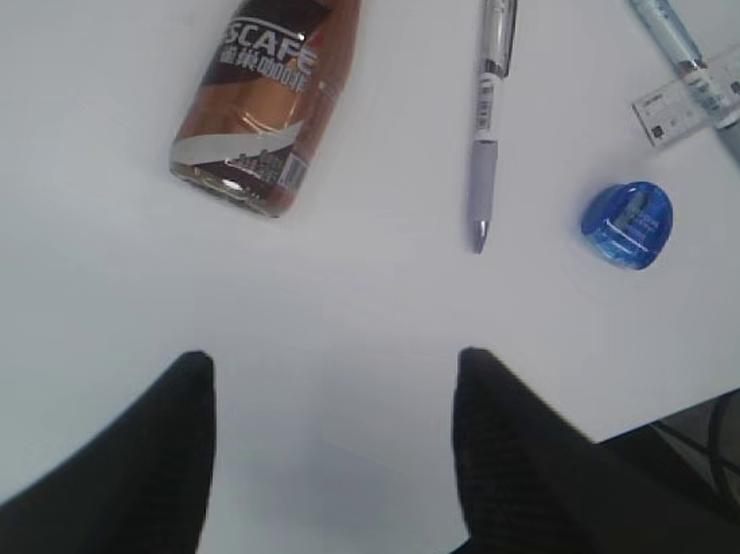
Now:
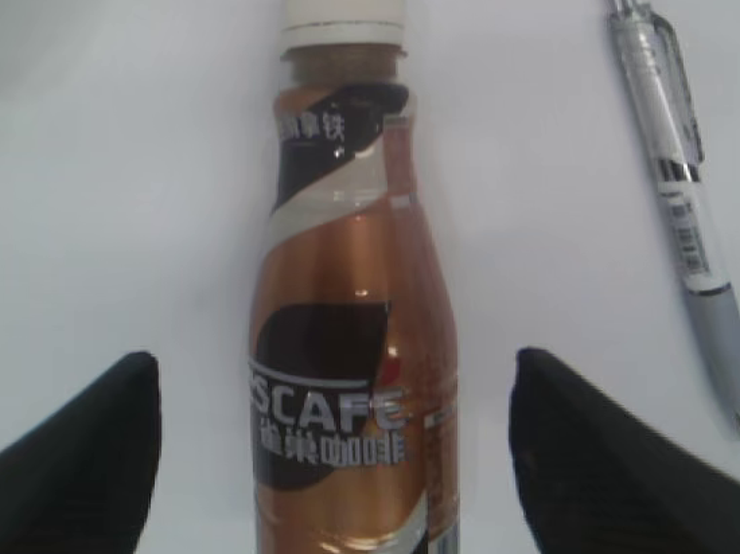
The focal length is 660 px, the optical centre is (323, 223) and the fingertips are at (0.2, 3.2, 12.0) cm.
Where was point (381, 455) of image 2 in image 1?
[290, 82]
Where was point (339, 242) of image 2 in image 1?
out of view
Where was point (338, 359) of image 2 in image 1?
[292, 20]
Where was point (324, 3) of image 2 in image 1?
out of view
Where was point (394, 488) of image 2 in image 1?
[289, 105]
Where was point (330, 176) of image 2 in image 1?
out of view
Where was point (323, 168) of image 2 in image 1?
out of view
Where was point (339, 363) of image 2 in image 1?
[292, 22]
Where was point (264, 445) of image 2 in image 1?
[221, 61]
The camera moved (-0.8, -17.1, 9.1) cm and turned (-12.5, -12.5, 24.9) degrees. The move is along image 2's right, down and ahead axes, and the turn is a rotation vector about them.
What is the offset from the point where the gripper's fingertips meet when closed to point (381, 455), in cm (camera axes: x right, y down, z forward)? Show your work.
In image 1: (290, 82)
Lens distortion: small
With the camera's turn undone = (290, 82) rotated by (12.5, 12.5, -24.9) degrees = (340, -77)
Shift in y = -77 − 455 = -532 px
Pixels from centre = -77 − 223 = -300 px
Depth = (focal length × move down − pixels from centre × move ahead) / shift = (660 × (-17.1) − (-300) × 9.1) / (-532) = (-11286 − (-2730)) / (-532) = -8556 / (-532) = 16.1 cm
Right of the camera = (x − centre x) × depth / focal length = (381 − 323) × 16.1 / 660 = 1.4 cm
Down from the camera = (y − centre y) × depth / focal length = (455 − 223) × 16.1 / 660 = 5.7 cm
Offset = (right, down, depth) − fingertips = (1.4, 5.7, 16.1) − (0.2, 3.2, 12.0) = (1.2, 2.5, 4.1) cm
Would closing now pinch that exact spot? no
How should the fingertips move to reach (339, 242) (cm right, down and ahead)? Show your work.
In image 1: out of view, so can't triangulate
Estimated depth ≈ 16.1 cm
Right of the camera = (x − centre x) × depth / focal length = (339 − 323) × 16.1 / 660 = 0.4 cm
Down from the camera = (y − centre y) × depth / focal length = (242 − 223) × 16.1 / 660 = 0.5 cm
Offset = (right, down, depth) − fingertips = (0.4, 0.5, 16.1) − (0.2, 3.2, 12.0) = (0.2, -2.7, 4.1) cm
Would closing now pinch that exact spot? no
